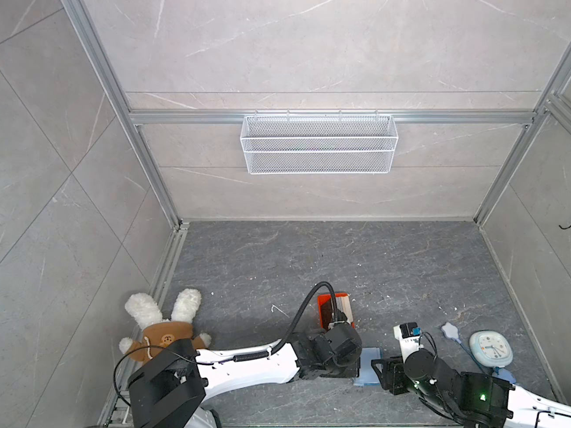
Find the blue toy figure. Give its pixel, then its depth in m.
(450, 331), 0.931 m
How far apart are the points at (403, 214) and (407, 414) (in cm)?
72.7
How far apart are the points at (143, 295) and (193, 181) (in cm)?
44.8
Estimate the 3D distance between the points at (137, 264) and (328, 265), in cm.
61.6
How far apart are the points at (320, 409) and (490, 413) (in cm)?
41.9
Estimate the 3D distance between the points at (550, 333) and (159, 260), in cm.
129.8
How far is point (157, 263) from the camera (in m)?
1.178
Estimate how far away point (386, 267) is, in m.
1.096
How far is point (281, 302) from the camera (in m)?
1.008
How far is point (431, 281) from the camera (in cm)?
105.9
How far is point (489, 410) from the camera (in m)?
0.526
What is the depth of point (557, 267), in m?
0.893
